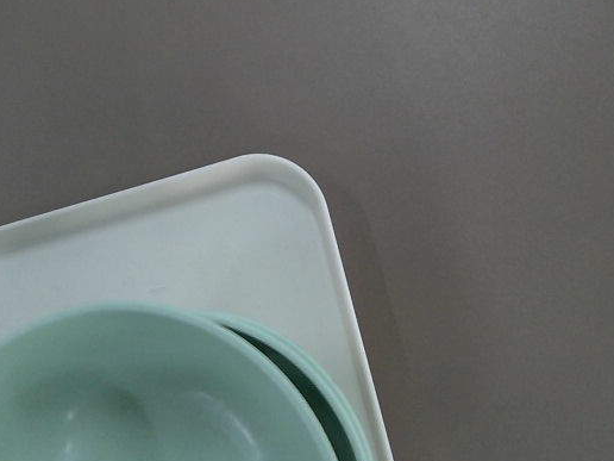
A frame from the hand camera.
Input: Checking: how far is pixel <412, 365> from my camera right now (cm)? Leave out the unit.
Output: 24
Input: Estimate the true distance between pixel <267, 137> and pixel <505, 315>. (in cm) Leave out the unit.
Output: 14
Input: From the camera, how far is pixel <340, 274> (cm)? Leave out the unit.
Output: 25
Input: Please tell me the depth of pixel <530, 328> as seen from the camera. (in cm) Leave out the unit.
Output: 24
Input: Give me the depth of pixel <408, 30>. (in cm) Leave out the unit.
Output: 27
